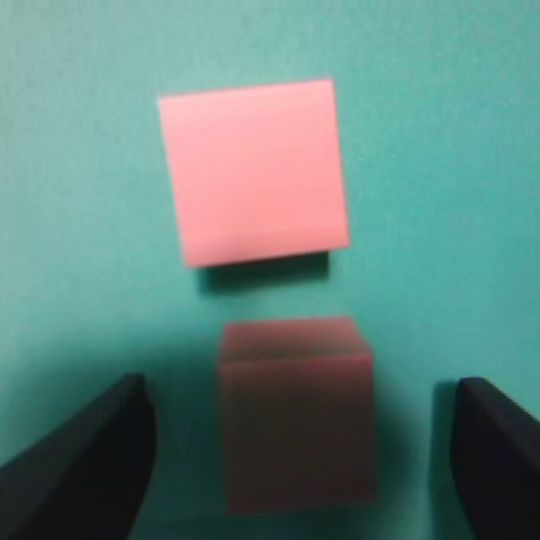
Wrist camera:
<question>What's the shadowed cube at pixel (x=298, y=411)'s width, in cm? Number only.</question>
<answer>2.8</answer>
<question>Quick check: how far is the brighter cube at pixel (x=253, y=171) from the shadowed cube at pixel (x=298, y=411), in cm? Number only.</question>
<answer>4.5</answer>
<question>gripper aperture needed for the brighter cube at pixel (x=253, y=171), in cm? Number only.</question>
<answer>3.0</answer>
